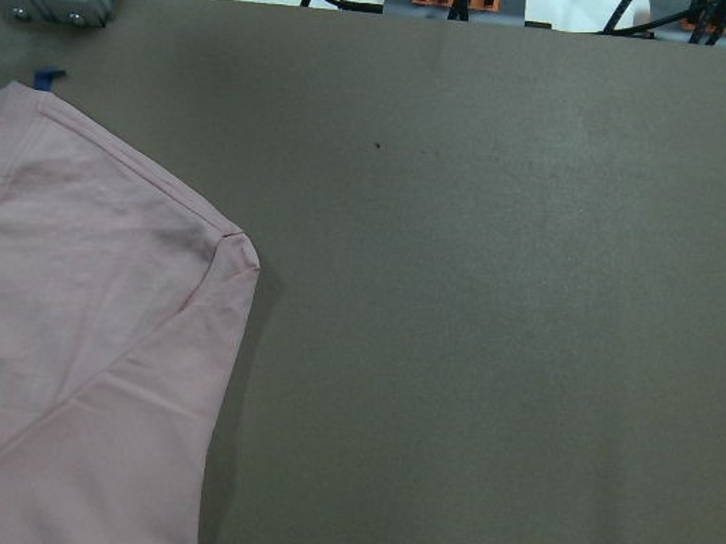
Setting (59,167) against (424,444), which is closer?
(424,444)

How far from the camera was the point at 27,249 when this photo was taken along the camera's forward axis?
0.320m

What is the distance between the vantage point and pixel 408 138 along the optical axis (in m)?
0.332

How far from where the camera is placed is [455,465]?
285 millimetres

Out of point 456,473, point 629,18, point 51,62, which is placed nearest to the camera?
point 456,473

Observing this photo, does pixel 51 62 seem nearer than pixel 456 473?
No

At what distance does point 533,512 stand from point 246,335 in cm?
14.8

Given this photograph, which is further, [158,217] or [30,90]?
[30,90]

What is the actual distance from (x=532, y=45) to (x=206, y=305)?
8.46 inches

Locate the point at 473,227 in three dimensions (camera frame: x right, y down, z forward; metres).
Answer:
(0.053, -0.022, 0.317)

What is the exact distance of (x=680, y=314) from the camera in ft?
0.991

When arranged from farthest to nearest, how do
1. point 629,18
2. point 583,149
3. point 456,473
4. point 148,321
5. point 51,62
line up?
1. point 629,18
2. point 51,62
3. point 583,149
4. point 148,321
5. point 456,473

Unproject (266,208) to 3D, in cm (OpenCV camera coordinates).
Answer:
(-4.8, -3.2, 32.3)

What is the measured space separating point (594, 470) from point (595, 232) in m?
0.109

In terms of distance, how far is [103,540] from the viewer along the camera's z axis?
0.910ft

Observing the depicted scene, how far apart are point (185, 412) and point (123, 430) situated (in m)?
0.029

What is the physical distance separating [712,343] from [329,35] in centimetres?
24.2

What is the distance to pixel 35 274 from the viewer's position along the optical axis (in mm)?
316

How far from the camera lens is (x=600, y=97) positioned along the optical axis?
33.5 centimetres

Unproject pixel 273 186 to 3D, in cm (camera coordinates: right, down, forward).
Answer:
(-4.5, -4.3, 32.6)

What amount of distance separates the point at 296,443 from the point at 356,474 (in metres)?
0.030

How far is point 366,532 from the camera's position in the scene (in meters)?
0.278

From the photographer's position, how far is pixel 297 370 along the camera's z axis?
0.299 m
